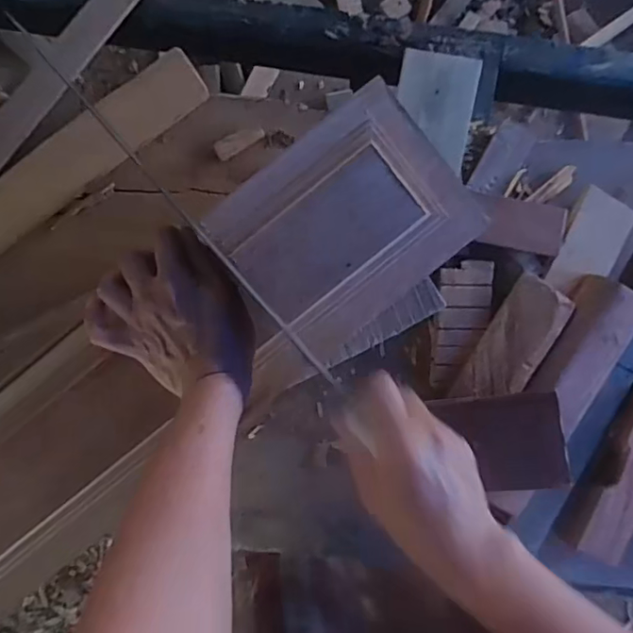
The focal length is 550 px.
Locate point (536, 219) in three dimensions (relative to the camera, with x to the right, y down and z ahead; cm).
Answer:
(19.0, -8.5, 48.9)

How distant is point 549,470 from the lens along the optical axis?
0.46 m

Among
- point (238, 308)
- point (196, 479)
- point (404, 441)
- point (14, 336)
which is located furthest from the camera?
point (14, 336)

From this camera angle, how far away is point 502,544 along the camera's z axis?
331 mm

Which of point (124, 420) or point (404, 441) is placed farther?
point (124, 420)

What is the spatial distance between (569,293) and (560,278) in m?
0.01

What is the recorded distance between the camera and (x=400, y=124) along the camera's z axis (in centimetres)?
42.1

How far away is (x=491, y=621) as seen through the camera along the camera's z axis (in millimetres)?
314

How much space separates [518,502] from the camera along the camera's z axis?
0.50 meters

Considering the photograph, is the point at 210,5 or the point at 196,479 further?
the point at 210,5

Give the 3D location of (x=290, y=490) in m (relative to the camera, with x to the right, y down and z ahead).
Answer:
(-0.026, 0.161, 0.513)

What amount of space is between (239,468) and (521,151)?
39.2 cm

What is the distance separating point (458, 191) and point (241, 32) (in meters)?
0.27

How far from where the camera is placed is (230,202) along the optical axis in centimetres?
41.4

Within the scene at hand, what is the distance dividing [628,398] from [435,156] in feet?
0.92

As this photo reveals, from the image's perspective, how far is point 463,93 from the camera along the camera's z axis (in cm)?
49.9

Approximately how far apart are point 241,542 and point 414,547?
0.740 ft

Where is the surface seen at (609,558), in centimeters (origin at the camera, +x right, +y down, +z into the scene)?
(25.2, 20.8, 48.9)

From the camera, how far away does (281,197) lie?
423 millimetres

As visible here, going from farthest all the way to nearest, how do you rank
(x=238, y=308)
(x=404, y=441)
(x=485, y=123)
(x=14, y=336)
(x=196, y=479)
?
(x=485, y=123), (x=14, y=336), (x=238, y=308), (x=404, y=441), (x=196, y=479)

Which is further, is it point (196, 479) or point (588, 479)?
point (588, 479)

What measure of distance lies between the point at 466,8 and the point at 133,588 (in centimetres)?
127.6

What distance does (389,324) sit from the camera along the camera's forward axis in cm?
43.5
